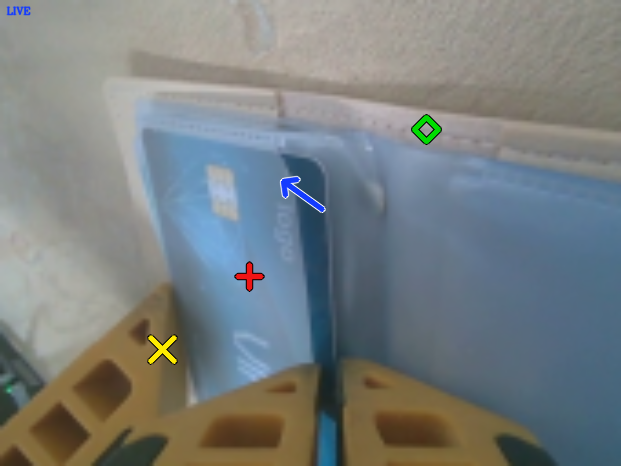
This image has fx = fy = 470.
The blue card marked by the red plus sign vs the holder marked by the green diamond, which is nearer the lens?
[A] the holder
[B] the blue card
A
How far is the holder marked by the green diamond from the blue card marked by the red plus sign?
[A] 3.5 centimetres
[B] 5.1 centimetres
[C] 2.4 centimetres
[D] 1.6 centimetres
B
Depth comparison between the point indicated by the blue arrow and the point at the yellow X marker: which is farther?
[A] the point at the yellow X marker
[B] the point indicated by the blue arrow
A
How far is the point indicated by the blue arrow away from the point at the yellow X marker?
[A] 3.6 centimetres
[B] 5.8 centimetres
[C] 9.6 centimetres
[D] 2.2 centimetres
B
